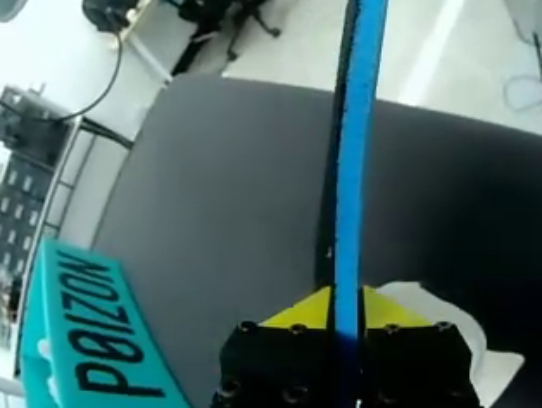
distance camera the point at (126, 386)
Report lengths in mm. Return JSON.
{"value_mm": 355}
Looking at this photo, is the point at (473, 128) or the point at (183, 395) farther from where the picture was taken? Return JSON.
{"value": "point at (183, 395)"}
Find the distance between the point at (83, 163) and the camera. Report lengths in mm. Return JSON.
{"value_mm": 2825}
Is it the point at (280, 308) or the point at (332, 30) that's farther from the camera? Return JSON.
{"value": "point at (332, 30)"}
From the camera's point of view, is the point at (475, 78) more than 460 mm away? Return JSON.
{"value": true}
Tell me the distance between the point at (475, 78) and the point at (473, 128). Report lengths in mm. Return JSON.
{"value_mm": 978}
